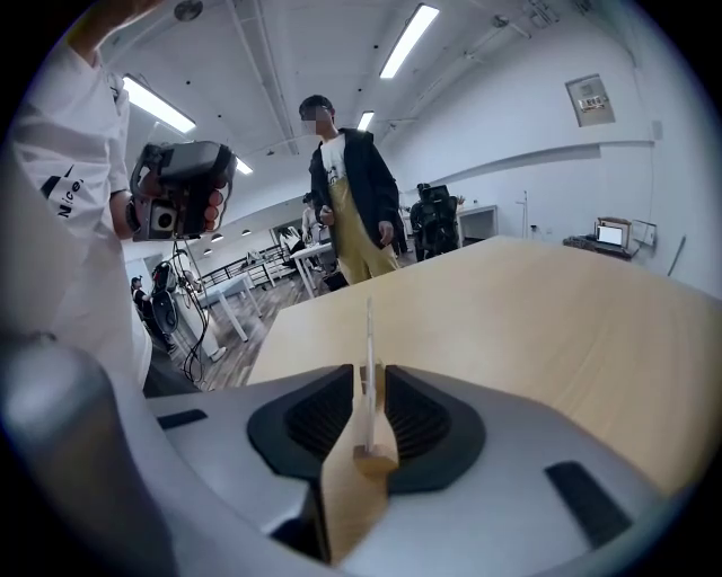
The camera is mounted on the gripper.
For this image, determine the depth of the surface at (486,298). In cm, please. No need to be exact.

30cm

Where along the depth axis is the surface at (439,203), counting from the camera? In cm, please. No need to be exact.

185cm

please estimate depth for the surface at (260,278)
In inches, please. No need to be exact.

175in

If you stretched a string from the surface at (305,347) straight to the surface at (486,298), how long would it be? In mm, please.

378mm

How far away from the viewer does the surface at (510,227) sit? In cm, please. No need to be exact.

227cm

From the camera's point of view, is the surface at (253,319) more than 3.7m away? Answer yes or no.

no

